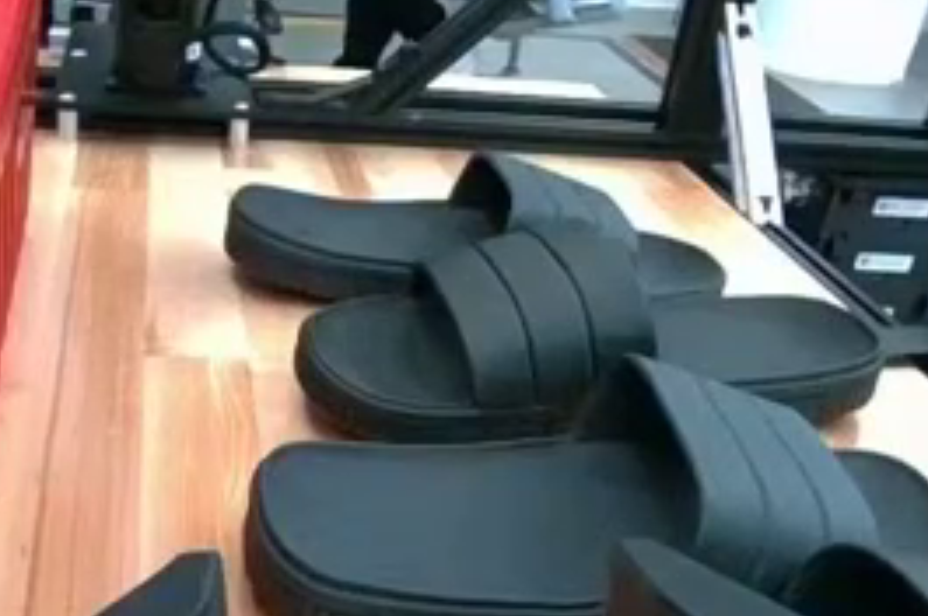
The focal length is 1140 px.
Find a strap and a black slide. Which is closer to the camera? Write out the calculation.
Strap: pixel (779, 502), depth ≈ 33.9 cm
Black slide: pixel (320, 246), depth ≈ 52.4 cm
Compare the depths: 33.9 < 52.4
Answer: strap
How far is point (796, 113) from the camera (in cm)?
84.4
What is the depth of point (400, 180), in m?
0.70
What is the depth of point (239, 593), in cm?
35.9
